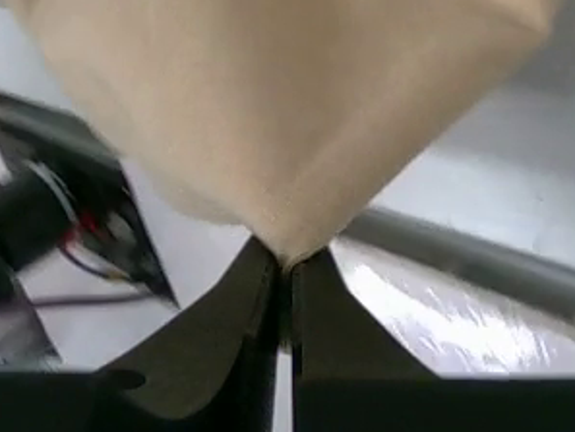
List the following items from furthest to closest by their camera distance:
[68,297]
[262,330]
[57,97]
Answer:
[68,297], [57,97], [262,330]

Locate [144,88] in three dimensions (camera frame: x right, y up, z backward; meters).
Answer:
(-0.033, 0.030, -0.176)

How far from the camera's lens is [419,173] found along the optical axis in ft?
0.890

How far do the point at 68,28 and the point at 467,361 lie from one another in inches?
7.81

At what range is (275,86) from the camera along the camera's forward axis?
162 mm

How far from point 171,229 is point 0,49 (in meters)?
0.185

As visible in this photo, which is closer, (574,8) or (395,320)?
(574,8)

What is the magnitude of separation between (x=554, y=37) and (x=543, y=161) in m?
0.042

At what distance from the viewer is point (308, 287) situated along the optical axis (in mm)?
108

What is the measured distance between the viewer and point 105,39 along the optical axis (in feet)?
0.607

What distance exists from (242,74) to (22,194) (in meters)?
0.382

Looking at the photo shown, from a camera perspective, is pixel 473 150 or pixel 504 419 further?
pixel 473 150

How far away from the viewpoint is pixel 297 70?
16.7cm

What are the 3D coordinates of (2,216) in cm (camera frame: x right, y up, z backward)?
(-18.2, 0.1, -49.4)

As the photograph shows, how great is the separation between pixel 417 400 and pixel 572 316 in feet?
0.791

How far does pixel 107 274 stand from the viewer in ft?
1.859

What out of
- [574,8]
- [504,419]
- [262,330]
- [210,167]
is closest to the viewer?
[504,419]

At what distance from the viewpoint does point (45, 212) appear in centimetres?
51.1

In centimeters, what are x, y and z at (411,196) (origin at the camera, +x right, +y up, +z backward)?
(4.6, 0.7, -28.1)

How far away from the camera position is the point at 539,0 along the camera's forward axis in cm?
17.7

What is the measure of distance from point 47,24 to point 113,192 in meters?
0.280

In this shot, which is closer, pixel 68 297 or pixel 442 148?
pixel 442 148

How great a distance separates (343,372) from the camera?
79 mm
